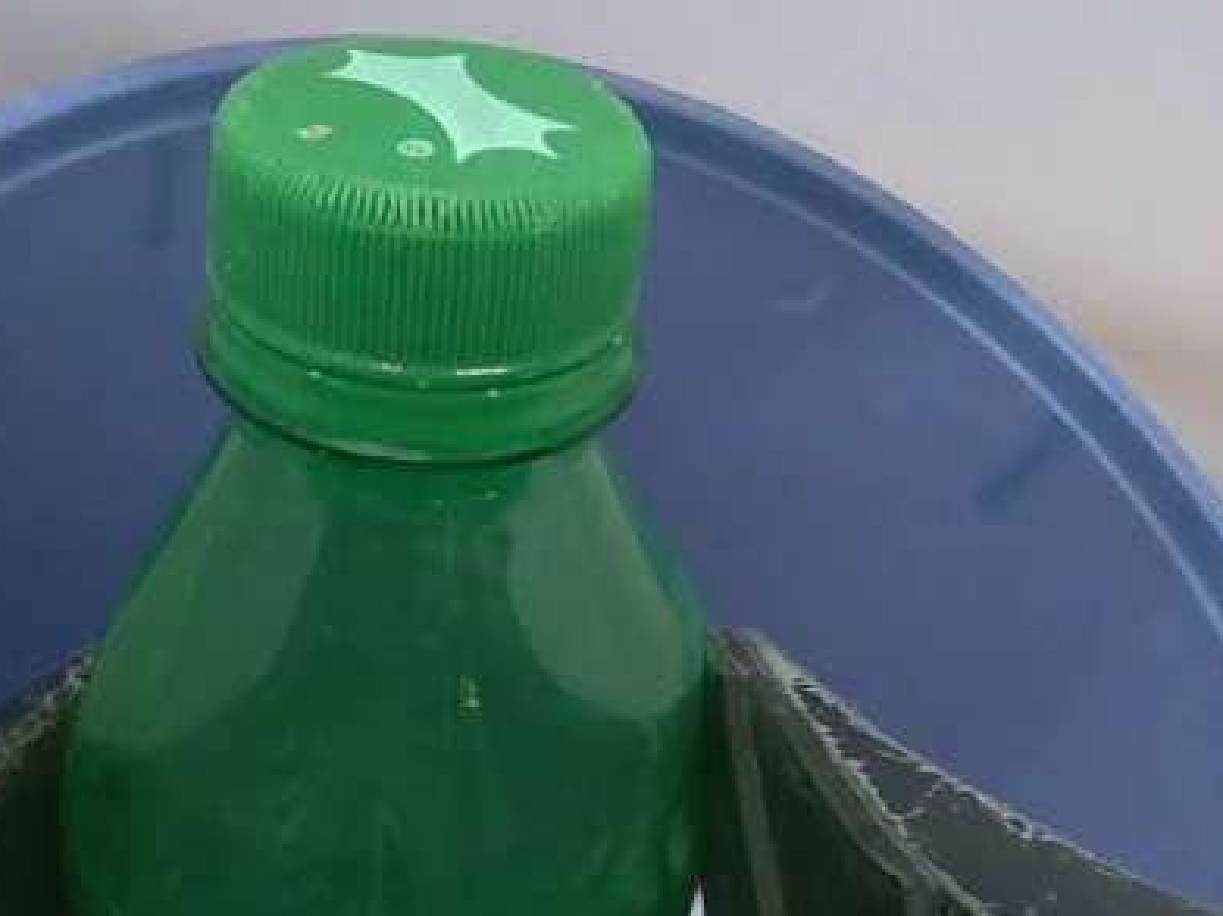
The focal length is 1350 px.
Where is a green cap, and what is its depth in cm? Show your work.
Position in the image: (430, 254)
Edge pixels: (212, 232), (639, 265)
Size in the image = sqrt((639 - 212)^2 + (265 - 232)^2) = 428 px
Physical size: about 3.0 cm
Depth = focal length * physical size / size in the image = 1350 * 3.0 / 428 = 9.5 cm
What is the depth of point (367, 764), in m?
0.102
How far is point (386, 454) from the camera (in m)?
0.095
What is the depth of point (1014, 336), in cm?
24.4
